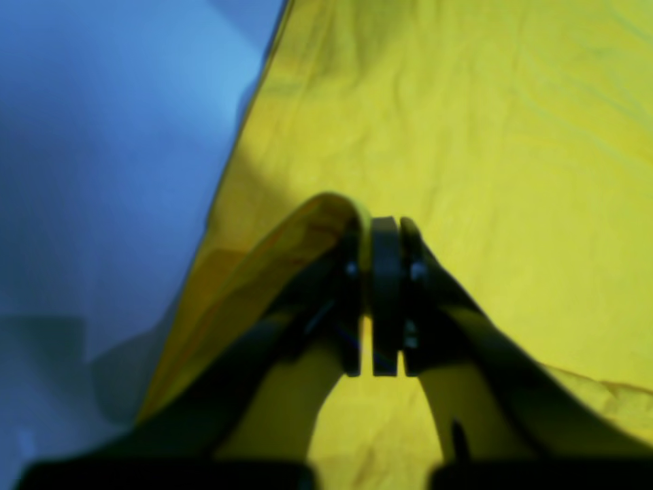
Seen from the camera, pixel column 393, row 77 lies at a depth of 21.2 centimetres.
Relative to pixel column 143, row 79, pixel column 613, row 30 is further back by 8.7 centimetres.
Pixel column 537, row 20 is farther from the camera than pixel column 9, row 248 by 8.2 centimetres.
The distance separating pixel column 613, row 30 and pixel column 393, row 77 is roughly 21.3 centimetres.
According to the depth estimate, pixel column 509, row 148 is 22.8 centimetres from the camera.
